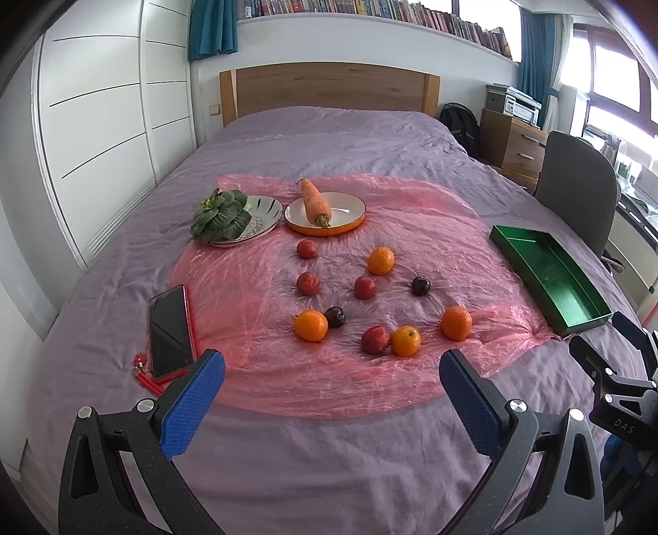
1. Considering only the red apple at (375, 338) and the carrot, is the red apple in the foreground or the background?
The foreground
2. If you tore the picture into two strips with a vertical tear separating the phone from the carrot, which strip would the phone be on, the right or left strip?
Left
3. If the picture were flipped upside down, would the carrot be below the phone?
Yes
4. To push the phone away from the red apple, which side of the phone does my hand go on, right or left, from the camera's view?
Right
